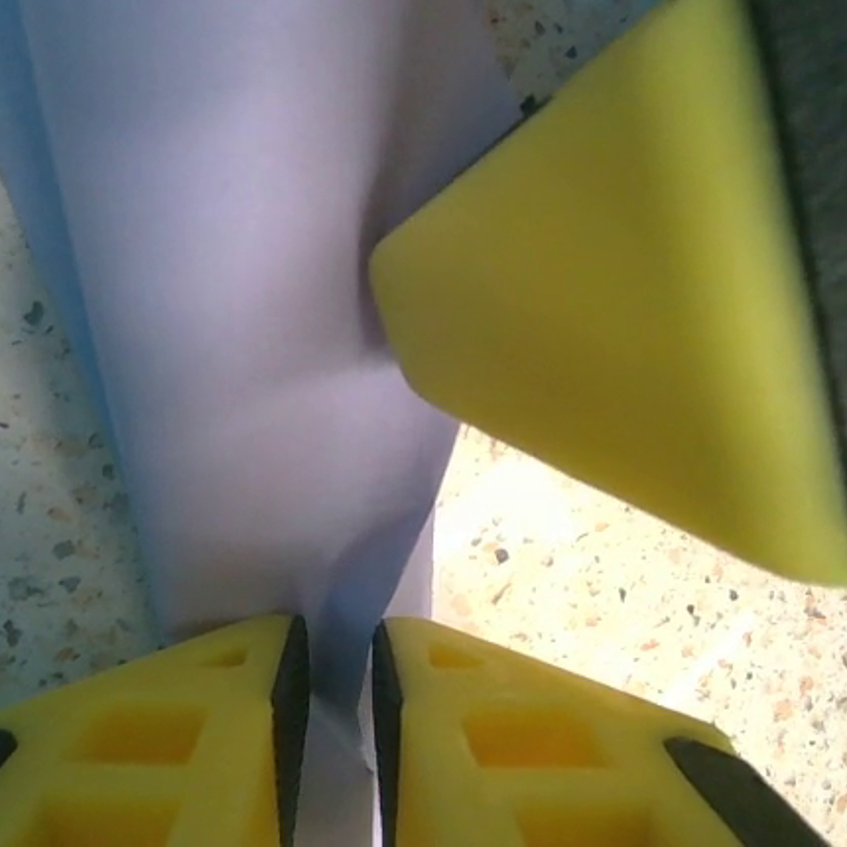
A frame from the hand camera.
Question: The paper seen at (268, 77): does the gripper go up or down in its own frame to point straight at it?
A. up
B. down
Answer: A.

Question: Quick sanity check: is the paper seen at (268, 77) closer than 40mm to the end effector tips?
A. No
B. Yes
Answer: A.

